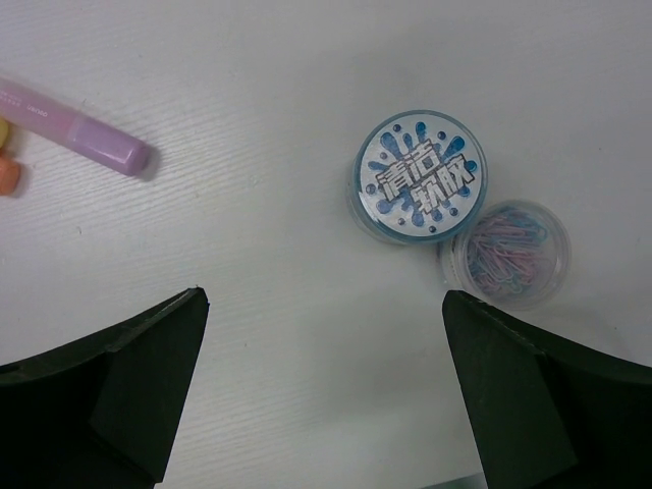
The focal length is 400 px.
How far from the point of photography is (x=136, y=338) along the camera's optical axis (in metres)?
0.097

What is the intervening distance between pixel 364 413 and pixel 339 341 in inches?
1.95

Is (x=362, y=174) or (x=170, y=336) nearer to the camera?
(x=170, y=336)

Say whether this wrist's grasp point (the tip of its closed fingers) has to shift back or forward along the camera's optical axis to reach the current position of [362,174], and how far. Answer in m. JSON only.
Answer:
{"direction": "forward", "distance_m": 0.040}

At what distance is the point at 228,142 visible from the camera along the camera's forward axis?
0.258 m

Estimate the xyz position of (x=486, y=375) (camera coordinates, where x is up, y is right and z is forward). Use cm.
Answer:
(-3.6, 4.5, 10.9)

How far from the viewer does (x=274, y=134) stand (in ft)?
0.845

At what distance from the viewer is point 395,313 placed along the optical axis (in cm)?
25.9

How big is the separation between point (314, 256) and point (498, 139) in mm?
141

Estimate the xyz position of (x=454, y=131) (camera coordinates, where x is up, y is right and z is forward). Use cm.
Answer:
(5.2, 6.2, 18.9)

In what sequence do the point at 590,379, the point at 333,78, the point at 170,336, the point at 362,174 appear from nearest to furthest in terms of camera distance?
1. the point at 590,379
2. the point at 170,336
3. the point at 362,174
4. the point at 333,78

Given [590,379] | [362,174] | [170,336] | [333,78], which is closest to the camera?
[590,379]

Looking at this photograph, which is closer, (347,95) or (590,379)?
(590,379)

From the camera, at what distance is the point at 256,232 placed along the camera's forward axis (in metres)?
0.259

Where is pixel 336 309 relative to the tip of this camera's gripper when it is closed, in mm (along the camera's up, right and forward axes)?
(-22, 9, 110)

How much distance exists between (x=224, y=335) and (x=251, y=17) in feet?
0.675

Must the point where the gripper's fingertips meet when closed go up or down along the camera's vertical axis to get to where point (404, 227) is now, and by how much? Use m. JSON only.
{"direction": "up", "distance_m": 0.028}

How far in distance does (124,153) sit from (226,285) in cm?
10.2

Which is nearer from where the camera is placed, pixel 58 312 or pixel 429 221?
pixel 429 221

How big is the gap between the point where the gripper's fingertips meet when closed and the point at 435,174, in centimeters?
8.5

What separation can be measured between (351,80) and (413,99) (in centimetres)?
4.1

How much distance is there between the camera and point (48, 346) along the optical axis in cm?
26.0

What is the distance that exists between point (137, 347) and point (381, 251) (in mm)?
182

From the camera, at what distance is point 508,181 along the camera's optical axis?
25.7cm

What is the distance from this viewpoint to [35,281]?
260mm

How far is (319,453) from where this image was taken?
0.857 ft

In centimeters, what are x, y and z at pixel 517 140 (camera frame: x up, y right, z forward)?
(6.6, 12.5, 25.7)
